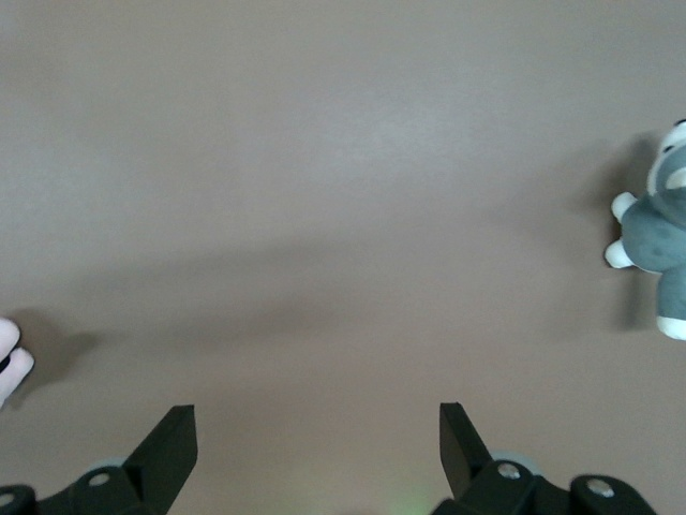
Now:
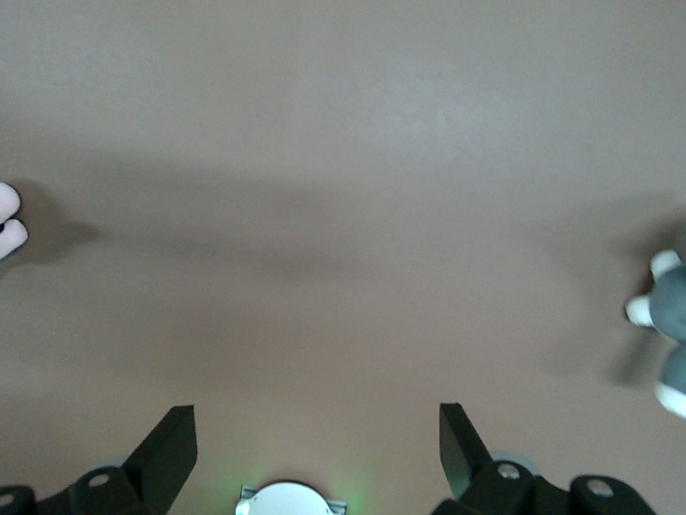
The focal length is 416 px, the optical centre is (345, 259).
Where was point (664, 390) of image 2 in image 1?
[665, 322]
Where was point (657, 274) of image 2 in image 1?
[620, 217]
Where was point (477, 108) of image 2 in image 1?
[406, 122]
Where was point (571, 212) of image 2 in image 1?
[523, 186]
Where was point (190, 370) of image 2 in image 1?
[219, 443]
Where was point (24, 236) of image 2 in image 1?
[30, 361]
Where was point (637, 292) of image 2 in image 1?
[610, 239]
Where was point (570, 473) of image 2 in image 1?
[615, 432]
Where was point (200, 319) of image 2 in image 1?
[215, 389]
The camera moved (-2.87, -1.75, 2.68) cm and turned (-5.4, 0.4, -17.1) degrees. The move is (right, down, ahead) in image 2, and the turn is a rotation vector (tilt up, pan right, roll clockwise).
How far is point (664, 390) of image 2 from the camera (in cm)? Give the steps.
Same point in image 1: (665, 322)
Lens distortion: small
Without the rotation = (665, 322) rotated by (5.4, -0.4, 17.1) degrees = (628, 371)
Disparity in x = 628 − 664 = -36 px
Pixels from centre = 628 − 345 = 283 px
Depth = (focal length × move right − pixels from centre × move ahead) / disparity = (416 × (-2.87) − 283 × 2.68) / (-36) = (-1193.92 − 758.44) / (-36) = -1952.36 / (-36) = 54.2 cm
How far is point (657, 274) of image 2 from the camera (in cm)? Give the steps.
Same point in image 1: (620, 217)
Lens distortion: small
Without the rotation = (620, 217) rotated by (5.4, -0.4, 17.1) degrees = (623, 261)
Disparity in x = 623 − 657 = -34 px
Pixels from centre = 623 − 345 = 278 px
Depth = (focal length × move right − pixels from centre × move ahead) / disparity = (416 × (-2.87) − 278 × 2.68) / (-34) = (-1193.92 − 745.04) / (-34) = -1938.96 / (-34) = 57.0 cm
